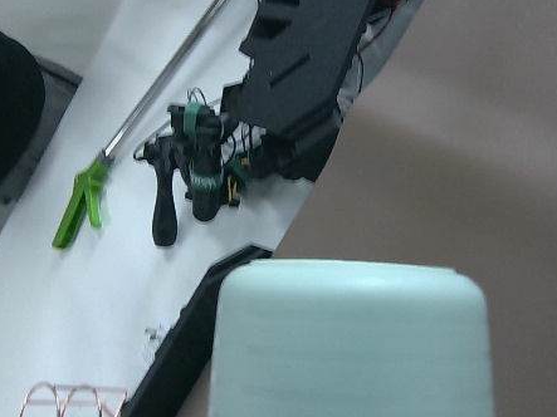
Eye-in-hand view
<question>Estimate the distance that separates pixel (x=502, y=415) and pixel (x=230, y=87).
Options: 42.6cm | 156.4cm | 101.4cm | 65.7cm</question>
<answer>42.6cm</answer>
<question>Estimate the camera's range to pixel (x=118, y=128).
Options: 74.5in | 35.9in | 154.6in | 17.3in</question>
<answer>35.9in</answer>
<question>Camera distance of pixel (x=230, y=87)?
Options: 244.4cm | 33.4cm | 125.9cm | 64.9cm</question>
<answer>64.9cm</answer>
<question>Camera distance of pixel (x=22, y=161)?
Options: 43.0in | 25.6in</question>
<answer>43.0in</answer>
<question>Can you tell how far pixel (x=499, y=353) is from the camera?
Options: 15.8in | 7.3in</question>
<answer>15.8in</answer>
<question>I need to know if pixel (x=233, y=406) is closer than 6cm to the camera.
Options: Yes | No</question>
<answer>No</answer>
